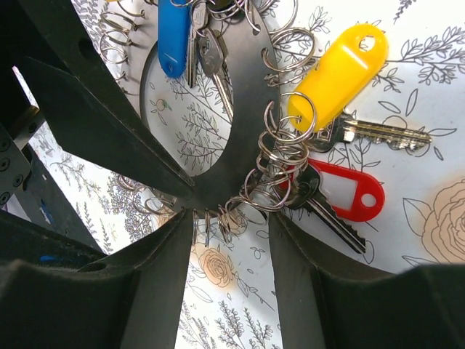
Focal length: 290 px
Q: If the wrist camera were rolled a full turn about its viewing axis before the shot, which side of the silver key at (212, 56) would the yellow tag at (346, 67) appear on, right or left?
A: Right.
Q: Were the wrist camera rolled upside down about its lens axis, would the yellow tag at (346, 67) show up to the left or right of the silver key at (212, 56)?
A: Left.
